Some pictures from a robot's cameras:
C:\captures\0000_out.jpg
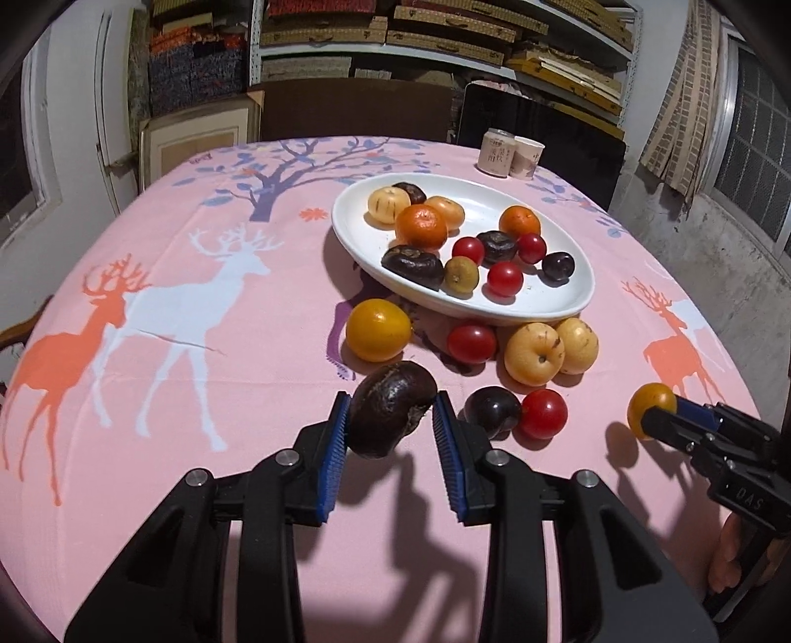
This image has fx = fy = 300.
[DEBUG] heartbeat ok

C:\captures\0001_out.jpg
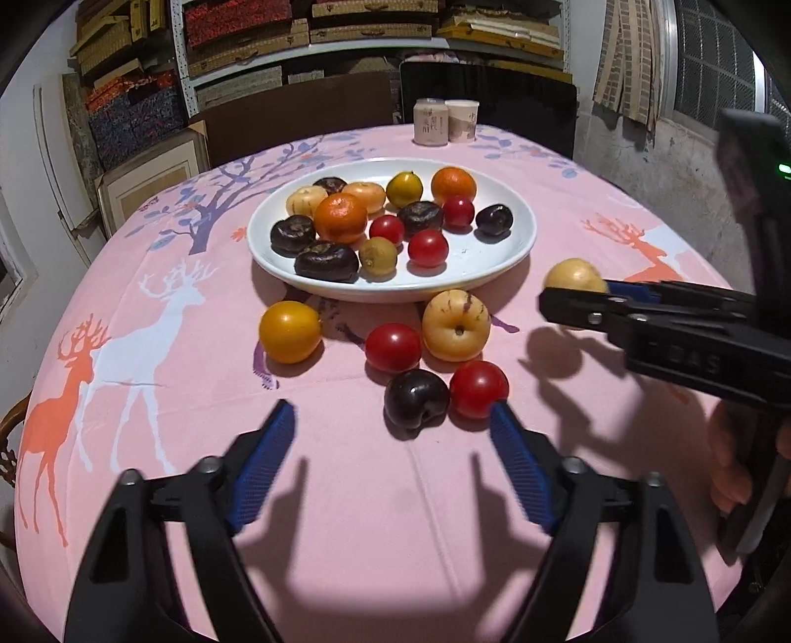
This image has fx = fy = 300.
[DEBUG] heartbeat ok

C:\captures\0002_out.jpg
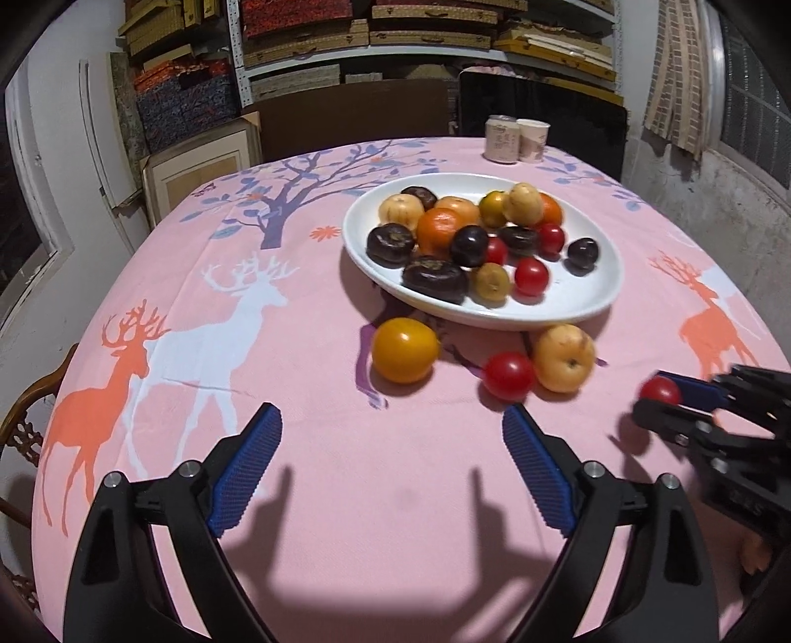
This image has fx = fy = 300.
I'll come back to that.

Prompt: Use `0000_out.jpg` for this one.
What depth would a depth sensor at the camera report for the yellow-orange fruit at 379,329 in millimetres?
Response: That's 170 millimetres.

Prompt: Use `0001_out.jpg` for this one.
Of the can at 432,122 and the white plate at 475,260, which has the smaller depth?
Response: The white plate, it seems.

